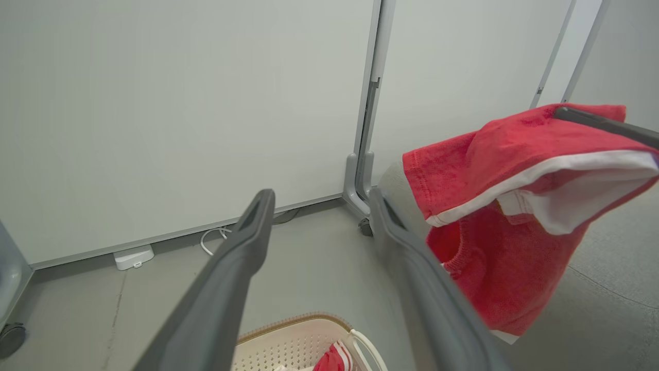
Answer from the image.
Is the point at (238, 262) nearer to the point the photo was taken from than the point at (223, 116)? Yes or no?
Yes
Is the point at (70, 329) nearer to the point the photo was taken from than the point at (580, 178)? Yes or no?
No
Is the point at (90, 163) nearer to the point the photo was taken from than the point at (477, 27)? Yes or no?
Yes
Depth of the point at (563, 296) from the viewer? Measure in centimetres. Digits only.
33.7
